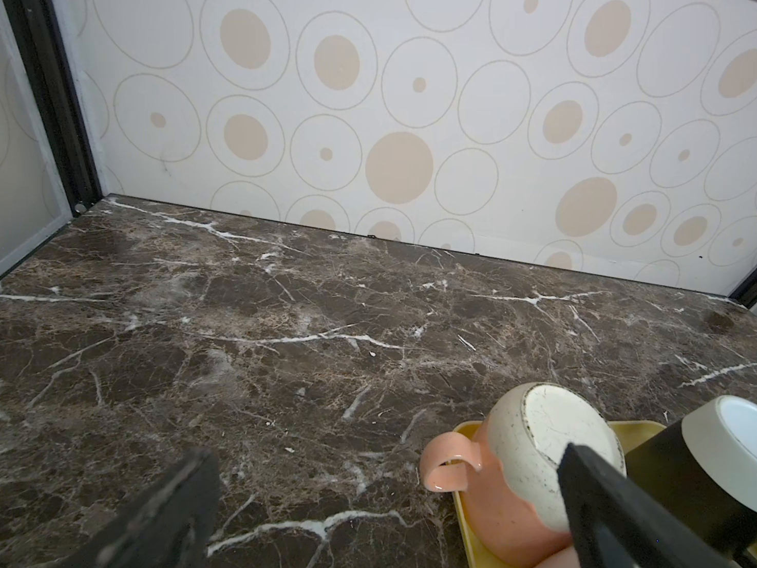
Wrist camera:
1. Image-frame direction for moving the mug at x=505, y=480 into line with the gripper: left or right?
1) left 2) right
1
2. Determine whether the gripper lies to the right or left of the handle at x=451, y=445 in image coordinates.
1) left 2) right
1
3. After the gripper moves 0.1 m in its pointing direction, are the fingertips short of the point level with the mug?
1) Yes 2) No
2
